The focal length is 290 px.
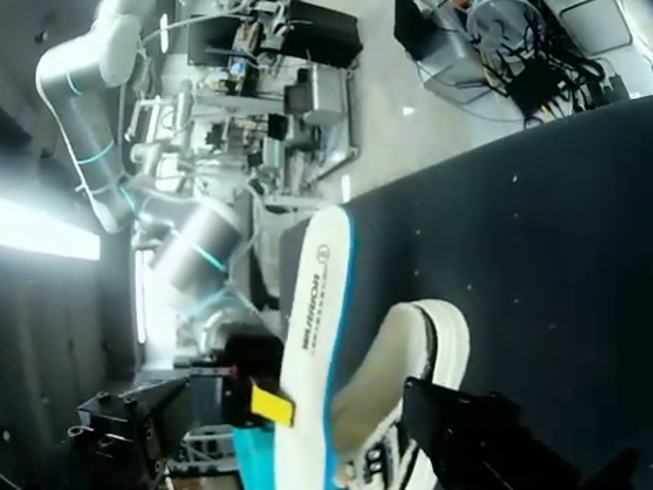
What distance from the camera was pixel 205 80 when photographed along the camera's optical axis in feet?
13.190

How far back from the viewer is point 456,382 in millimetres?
220

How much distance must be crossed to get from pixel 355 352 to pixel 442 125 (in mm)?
1110

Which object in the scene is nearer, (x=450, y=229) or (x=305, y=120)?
(x=450, y=229)

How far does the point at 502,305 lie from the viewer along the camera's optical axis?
0.644 feet

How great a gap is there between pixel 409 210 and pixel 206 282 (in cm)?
28.9

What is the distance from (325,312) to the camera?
170 millimetres

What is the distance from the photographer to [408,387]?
0.314ft

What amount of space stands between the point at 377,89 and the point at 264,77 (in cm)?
250.2

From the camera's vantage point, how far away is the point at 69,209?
8.164ft

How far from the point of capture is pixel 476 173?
0.745 feet

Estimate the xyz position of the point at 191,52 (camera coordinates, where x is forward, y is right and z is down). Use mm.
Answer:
(1656, -942, -1492)

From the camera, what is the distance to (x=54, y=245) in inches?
63.49

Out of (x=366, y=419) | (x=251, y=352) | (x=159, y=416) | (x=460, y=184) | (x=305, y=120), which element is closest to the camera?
(x=159, y=416)

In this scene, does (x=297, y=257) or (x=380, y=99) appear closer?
(x=297, y=257)

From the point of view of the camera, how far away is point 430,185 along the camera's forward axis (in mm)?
283

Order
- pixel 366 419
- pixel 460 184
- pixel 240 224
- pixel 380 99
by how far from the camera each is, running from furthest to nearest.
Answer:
pixel 380 99
pixel 240 224
pixel 460 184
pixel 366 419

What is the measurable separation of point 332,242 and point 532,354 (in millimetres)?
170

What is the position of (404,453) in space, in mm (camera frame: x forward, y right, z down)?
(197, 73, 175)

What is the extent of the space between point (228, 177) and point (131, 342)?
3.180 metres

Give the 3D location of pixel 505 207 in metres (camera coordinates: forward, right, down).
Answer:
(0.200, 0.143, -0.034)

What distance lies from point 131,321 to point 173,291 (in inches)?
188.00

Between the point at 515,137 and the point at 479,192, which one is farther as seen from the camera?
the point at 479,192
